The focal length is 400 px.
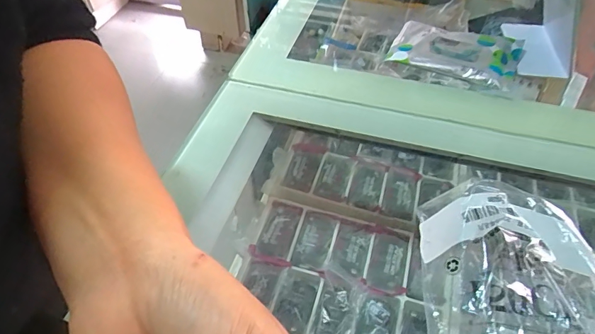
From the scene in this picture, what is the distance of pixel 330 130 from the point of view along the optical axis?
0.413 metres

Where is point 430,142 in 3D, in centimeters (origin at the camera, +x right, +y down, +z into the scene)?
(12.6, -2.3, 38.1)

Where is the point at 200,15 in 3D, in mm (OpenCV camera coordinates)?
(-435, -680, 1808)

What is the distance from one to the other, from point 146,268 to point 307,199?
393 mm

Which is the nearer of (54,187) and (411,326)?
(54,187)

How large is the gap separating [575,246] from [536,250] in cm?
4.3

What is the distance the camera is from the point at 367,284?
45.7 centimetres

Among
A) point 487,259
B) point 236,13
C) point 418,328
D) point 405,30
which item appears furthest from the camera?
point 236,13

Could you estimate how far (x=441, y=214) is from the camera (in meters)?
0.293

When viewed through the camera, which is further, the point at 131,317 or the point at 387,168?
the point at 387,168

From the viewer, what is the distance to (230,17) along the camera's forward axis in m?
1.764

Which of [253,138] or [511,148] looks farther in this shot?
[253,138]

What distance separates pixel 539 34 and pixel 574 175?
8.89 inches

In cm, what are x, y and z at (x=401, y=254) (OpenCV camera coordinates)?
(12.5, 10.5, 48.4)

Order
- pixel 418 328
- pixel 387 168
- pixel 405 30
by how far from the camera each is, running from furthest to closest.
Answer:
pixel 387 168 → pixel 405 30 → pixel 418 328

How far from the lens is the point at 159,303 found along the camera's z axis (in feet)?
0.441

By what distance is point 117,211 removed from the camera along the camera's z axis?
0.539 feet

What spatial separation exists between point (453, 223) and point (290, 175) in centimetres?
30.7

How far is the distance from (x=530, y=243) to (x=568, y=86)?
50.2cm

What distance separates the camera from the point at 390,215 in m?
0.518

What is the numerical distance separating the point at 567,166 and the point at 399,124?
0.496 ft

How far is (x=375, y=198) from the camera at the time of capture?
1.748ft

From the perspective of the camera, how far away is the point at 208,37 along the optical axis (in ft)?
6.375
